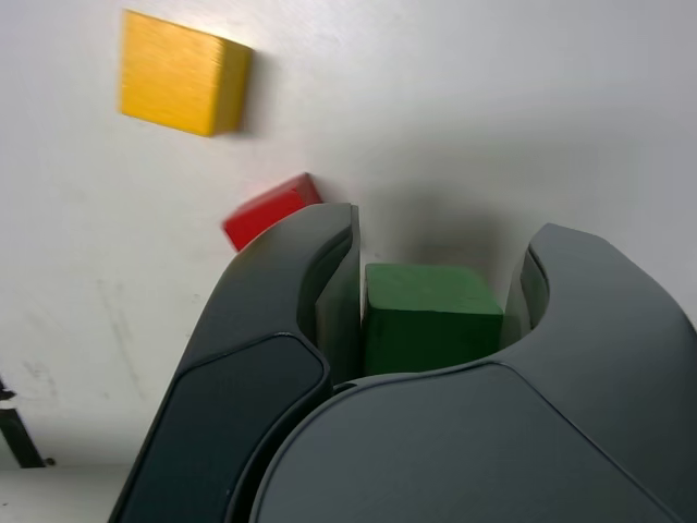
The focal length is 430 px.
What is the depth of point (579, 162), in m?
0.220
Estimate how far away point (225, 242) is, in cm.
24.5
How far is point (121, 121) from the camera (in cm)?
22.2
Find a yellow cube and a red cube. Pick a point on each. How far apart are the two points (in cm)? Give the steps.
Yellow cube: at (182, 72), depth ~ 17.0 cm
Red cube: at (271, 210), depth ~ 19.8 cm
Offset across the image ~ 6.1 cm
Depth offset = 19.8 - 17.0 = 2.8 cm
Distance = sqrt(offset across the image**2 + depth offset**2) = sqrt(6.1**2 + 2.8**2) = 6.7 cm
